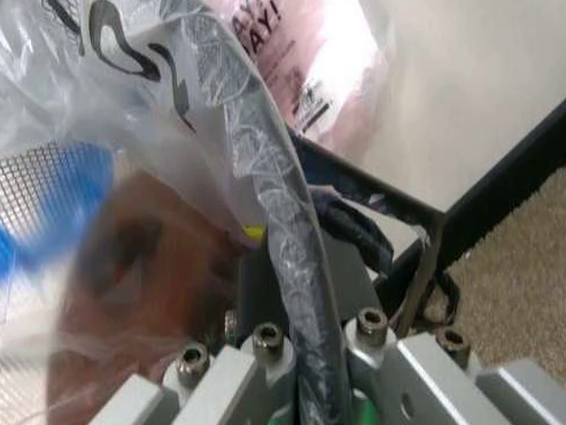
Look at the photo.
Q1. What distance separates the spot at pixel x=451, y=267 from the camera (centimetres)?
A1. 45.9 centimetres, roughly.

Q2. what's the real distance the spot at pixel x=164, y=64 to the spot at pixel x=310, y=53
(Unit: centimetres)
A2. Approximately 22.4 centimetres.

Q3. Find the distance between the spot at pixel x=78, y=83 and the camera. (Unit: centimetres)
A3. It's roughly 12.9 centimetres from the lens.

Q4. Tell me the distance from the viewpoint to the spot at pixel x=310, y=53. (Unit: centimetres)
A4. The depth is 31.7 centimetres.

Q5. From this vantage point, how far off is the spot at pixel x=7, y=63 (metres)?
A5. About 0.127 metres.

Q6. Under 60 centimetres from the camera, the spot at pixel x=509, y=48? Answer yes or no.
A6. yes

